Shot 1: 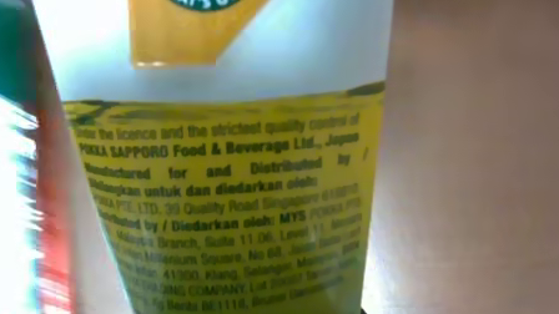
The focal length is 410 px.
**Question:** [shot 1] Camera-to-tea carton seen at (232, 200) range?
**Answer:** 50 millimeters.

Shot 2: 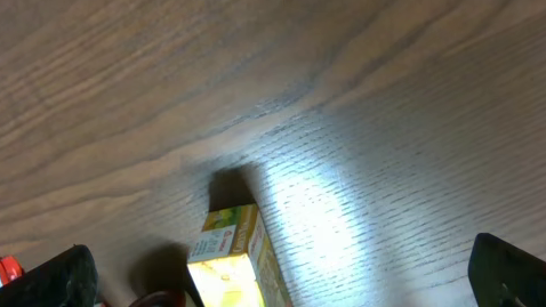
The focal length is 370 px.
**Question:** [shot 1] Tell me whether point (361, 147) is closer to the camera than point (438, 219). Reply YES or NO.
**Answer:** YES

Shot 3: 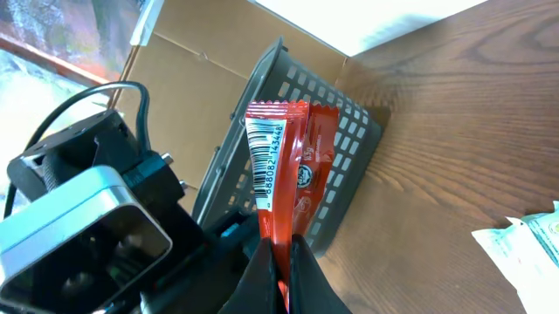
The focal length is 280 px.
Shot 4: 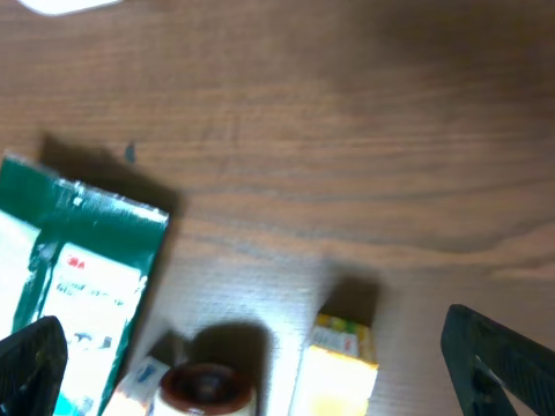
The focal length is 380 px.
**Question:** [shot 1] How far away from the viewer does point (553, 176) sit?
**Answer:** Estimated at 172 millimeters.

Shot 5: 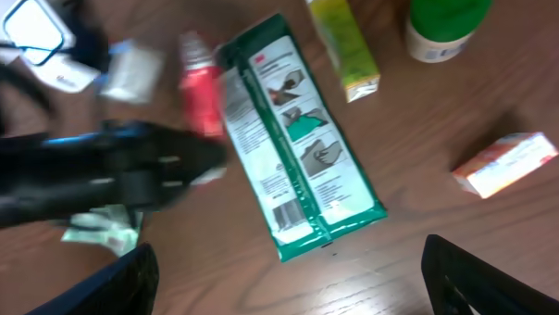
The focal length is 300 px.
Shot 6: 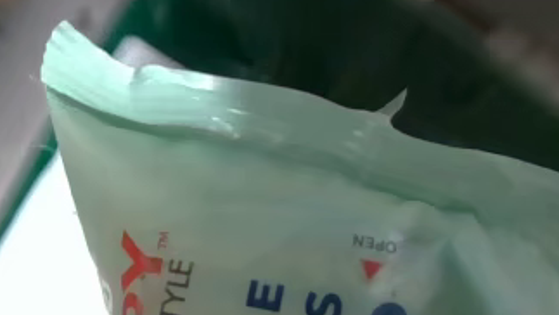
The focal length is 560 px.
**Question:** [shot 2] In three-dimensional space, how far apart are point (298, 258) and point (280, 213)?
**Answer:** I get 41 millimeters.

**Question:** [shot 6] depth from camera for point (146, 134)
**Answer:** The camera is 99 millimeters from point (146, 134).

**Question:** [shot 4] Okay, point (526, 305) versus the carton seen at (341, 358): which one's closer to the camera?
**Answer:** The carton seen at (341, 358) is the nearer one.

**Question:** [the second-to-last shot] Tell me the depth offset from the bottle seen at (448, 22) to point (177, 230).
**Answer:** My estimate is 169 millimeters.

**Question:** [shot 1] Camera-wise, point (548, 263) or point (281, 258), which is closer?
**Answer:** That would be point (281, 258).

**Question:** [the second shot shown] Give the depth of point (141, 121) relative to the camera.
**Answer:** Maybe 247 millimeters.

